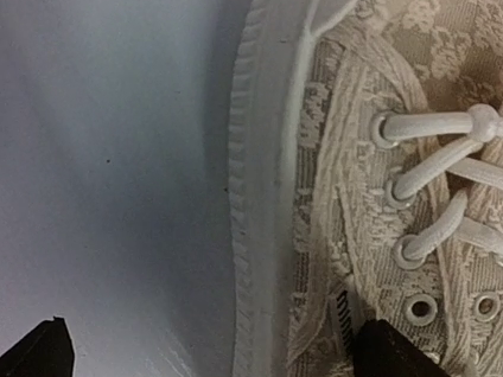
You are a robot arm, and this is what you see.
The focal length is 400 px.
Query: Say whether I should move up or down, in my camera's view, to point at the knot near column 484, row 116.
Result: Up
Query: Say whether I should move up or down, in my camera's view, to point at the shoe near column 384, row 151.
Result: Up
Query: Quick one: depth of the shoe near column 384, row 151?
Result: 3.4 inches
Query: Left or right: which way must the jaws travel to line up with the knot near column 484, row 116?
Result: Right
